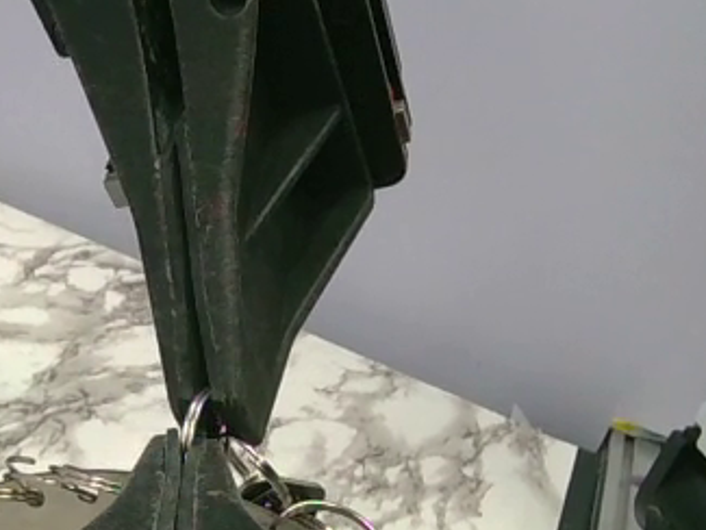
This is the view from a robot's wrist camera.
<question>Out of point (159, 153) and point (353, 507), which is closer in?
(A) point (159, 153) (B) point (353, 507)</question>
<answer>A</answer>
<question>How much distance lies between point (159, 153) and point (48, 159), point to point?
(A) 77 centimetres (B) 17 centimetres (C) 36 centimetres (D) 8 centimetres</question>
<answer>A</answer>
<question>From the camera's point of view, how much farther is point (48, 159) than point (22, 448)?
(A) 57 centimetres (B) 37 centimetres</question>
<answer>B</answer>
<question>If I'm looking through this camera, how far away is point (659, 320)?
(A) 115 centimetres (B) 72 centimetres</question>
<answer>B</answer>
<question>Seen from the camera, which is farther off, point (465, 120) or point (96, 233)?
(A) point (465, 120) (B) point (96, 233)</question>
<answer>B</answer>
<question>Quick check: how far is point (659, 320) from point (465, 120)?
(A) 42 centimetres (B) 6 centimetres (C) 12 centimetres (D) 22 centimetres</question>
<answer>D</answer>
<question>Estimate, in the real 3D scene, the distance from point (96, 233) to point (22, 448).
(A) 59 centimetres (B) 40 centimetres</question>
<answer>B</answer>
